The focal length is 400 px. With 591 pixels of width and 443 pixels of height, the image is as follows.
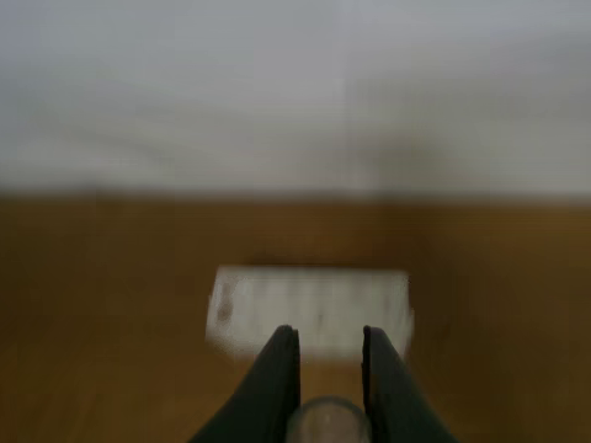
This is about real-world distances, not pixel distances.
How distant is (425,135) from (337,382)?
266mm

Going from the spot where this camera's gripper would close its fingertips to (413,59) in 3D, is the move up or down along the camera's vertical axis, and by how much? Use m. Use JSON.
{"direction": "up", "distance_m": 0.164}

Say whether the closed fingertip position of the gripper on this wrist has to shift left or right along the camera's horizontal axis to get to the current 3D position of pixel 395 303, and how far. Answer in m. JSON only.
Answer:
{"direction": "right", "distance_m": 0.080}

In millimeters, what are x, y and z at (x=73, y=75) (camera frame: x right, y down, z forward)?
(-208, -138, 399)

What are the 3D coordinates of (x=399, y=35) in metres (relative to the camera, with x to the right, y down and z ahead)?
(0.082, -0.146, 0.309)

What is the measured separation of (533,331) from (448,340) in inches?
3.53

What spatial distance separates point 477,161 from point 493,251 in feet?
0.39

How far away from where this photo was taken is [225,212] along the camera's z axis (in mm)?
559

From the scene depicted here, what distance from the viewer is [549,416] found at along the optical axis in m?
0.35

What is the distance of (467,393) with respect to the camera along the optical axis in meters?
0.38

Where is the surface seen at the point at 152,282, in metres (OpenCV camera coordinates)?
(-0.177, 0.076, 0.517)

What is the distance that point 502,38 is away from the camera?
29.5cm

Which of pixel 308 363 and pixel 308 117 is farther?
pixel 308 363

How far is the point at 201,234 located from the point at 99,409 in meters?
0.23

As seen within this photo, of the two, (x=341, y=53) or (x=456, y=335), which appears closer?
(x=341, y=53)

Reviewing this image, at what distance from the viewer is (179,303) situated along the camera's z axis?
49.4cm

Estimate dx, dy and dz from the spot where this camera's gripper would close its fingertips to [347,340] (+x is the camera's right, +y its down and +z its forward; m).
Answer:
(0.036, 0.073, 0.247)

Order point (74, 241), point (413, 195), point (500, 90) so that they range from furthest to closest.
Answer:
point (74, 241) → point (413, 195) → point (500, 90)

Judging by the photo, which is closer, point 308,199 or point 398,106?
point 398,106

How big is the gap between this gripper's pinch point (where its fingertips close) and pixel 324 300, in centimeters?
27.2

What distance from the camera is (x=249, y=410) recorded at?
68mm

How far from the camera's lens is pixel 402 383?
0.07 m

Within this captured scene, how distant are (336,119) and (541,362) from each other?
319mm

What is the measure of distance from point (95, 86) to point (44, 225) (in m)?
0.29

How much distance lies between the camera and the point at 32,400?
1.504ft

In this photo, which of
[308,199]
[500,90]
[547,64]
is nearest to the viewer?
[547,64]

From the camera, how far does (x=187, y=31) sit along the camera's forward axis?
33.9 centimetres
